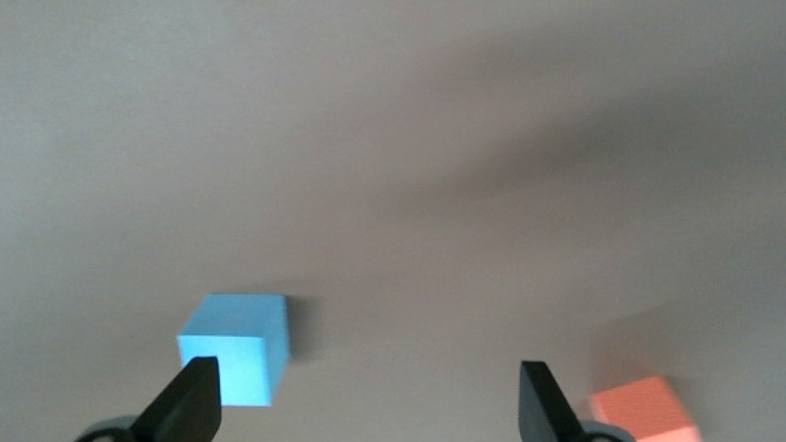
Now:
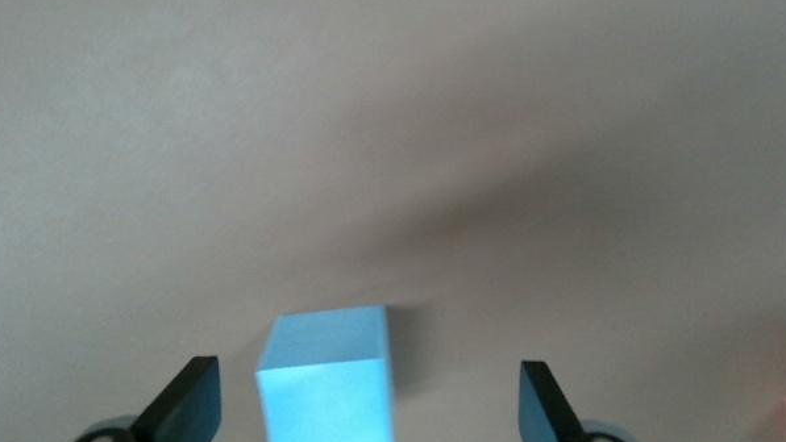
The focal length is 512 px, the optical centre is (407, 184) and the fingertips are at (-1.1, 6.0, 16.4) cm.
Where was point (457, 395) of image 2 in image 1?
[336, 364]
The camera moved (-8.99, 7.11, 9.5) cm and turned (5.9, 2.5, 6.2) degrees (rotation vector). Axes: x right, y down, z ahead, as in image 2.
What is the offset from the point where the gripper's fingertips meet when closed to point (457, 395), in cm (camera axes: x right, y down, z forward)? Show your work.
Match in image 1: (336, 364)
Lens distortion: small
With the camera's turn undone = (336, 364) rotated by (-5.9, -2.5, -6.2) degrees = (333, 435)
Parallax in x = 333 − 457 = -124 px
Pixels from centre = 333 − 407 = -74 px
Depth = (focal length × move right − pixels from centre × move ahead) / parallax = (512 × (-8.99) − (-74) × 9.5) / (-124) = (-4602.88 − (-703)) / (-124) = -3899.88 / (-124) = 31.5 cm
Right of the camera = (x − centre x) × depth / focal length = (457 − 407) × 31.5 / 512 = 3.1 cm
Down from the camera = (y − centre y) × depth / focal length = (395 − 184) × 31.5 / 512 = 13.0 cm
From the fingertips = (right, down, depth) − fingertips = (3.1, 13.0, 31.5) − (-1.1, 6.0, 16.4) = (4.2, 7.0, 15.1) cm
Between the fingers? no
